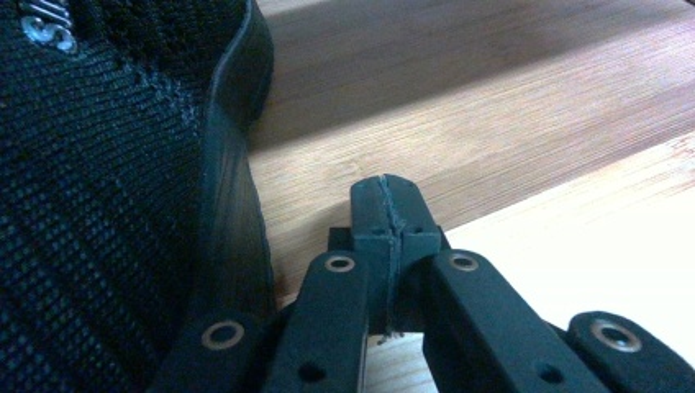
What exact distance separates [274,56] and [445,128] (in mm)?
91

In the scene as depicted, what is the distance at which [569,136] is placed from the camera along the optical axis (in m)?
0.137

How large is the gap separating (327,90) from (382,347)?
0.109m

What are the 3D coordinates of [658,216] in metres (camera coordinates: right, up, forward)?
(0.105, -0.007, 0.120)

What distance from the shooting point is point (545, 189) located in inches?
4.87

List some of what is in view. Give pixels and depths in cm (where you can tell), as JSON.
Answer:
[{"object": "bottom shelf", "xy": [459, 105], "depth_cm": 14.9}, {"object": "black mesh shoe", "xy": [107, 203]}]

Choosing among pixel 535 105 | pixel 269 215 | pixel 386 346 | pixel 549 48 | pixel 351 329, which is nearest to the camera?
pixel 351 329

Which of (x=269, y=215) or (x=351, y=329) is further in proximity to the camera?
(x=269, y=215)

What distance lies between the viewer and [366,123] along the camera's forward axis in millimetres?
145

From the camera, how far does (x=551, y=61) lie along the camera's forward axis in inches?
6.36

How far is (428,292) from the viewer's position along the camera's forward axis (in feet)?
0.244

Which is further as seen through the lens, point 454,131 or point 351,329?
point 454,131

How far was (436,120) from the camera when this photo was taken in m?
0.145

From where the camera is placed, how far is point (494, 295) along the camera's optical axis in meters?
0.061

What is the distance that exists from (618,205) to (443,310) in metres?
0.095

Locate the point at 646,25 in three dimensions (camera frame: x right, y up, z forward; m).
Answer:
(0.146, 0.084, 0.173)

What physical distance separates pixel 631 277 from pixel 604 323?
0.072m

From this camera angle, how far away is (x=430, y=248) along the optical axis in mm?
76
